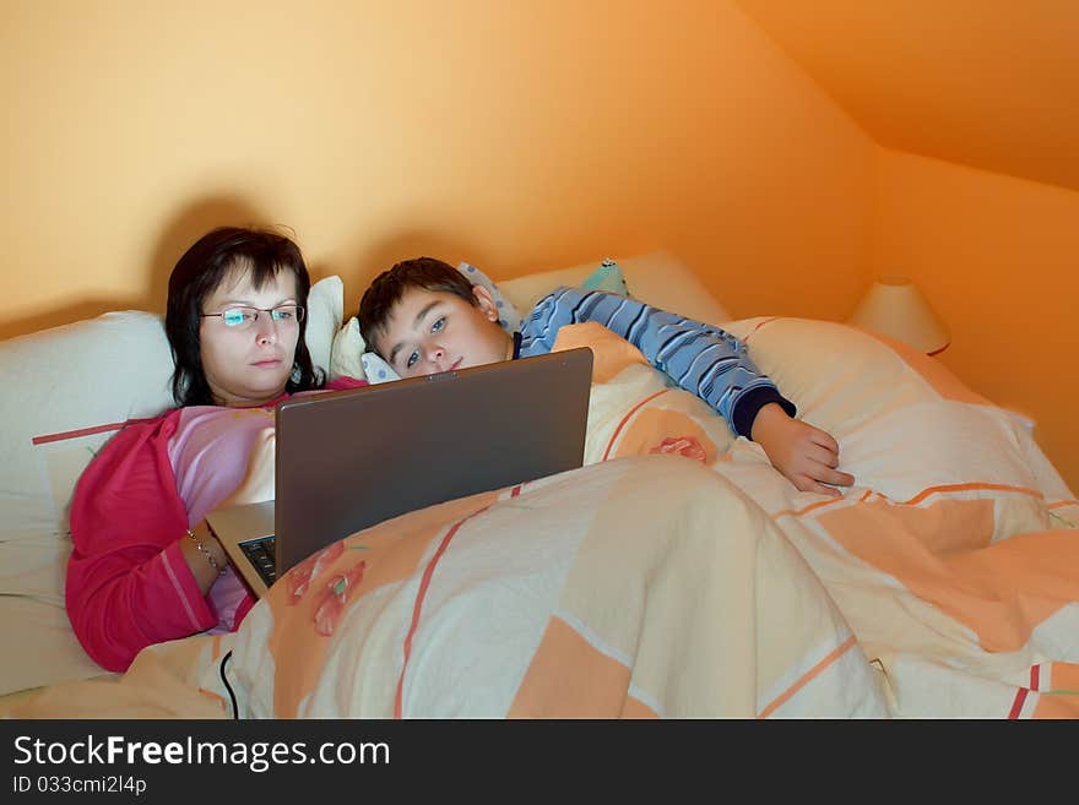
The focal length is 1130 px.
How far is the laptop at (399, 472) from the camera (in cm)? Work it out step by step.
Edges: (205, 524), (591, 363)
True size ≈ 43.0 cm
Size in the image = sqrt((591 - 205)^2 + (524 - 363)^2) = 418 px
Distance = focal length * true size / size in the image = 1130 * 43.0 / 418 = 116.2 cm
